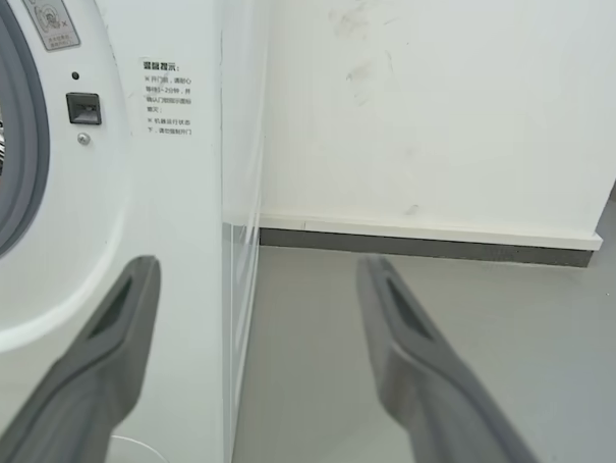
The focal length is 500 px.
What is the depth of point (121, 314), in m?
0.094
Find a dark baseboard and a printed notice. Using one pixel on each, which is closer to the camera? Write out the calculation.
Dark baseboard: at (287, 239), depth ≈ 108.0 cm
Printed notice: at (169, 98), depth ≈ 32.4 cm
Comparison: 32.4 < 108.0
Closer to the camera: printed notice
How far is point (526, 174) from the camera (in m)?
0.934
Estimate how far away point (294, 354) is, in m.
0.821
